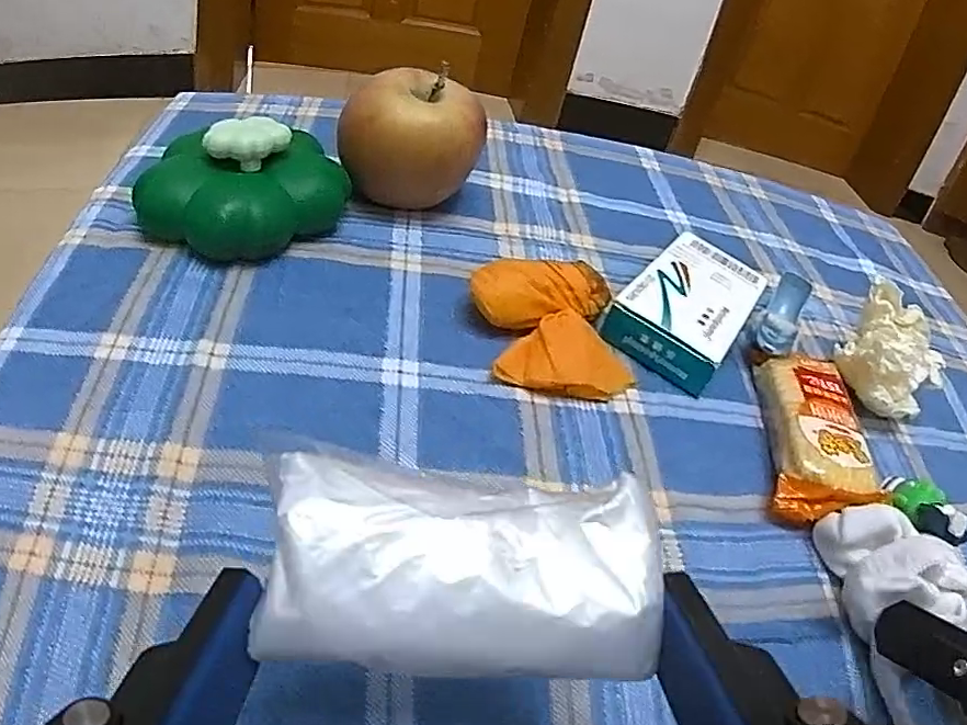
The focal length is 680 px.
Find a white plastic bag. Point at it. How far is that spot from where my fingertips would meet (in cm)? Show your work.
Where the fingertips would meet: at (462, 582), depth ≈ 13.1 cm
White plastic bag: at (412, 573), depth ≈ 10.2 cm
Ahead = object depth - fingertip depth = 10.2 - 13.1 = -2.9 cm
Right of the fingertips ≈ -0.8 cm
Down from the fingertips ≈ -0.9 cm
Straight-line distance = √(ahead² + right² + down²) = √((-2.9)² + (-0.8)² + (-0.9)²) = 3.1 cm
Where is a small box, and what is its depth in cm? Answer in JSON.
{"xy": [686, 306], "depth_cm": 26.7}
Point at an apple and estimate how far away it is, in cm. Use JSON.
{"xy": [412, 133], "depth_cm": 27.7}
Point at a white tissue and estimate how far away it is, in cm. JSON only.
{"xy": [887, 360], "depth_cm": 25.1}
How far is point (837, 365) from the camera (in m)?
0.273
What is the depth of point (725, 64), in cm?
163.9
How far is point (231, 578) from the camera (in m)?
0.105
